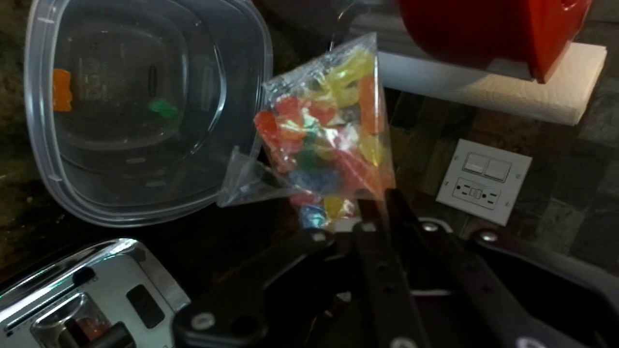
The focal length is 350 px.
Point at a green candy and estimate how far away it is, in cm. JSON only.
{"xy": [163, 108], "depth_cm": 31.1}
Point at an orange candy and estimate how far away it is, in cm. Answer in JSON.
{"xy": [62, 90], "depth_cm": 24.7}
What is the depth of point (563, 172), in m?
0.53
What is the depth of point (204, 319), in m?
0.08
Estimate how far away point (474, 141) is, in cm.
59.6
